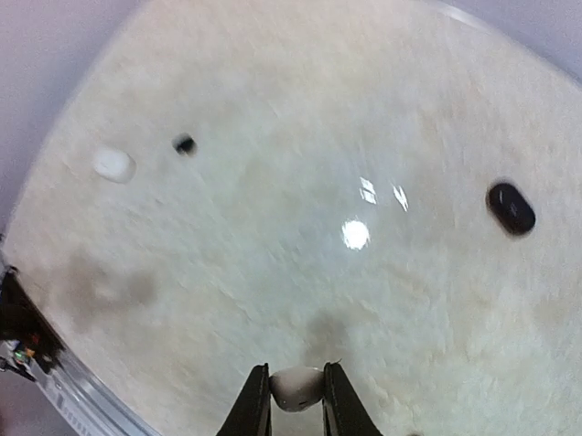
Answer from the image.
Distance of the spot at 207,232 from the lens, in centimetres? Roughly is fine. 35 cm
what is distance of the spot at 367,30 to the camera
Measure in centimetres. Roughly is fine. 36 cm
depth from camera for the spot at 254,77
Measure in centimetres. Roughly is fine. 38 cm
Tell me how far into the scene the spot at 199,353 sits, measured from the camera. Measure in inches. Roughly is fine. 13 in
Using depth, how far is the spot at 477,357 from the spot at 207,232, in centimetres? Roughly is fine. 33 cm
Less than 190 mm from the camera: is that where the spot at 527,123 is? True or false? false
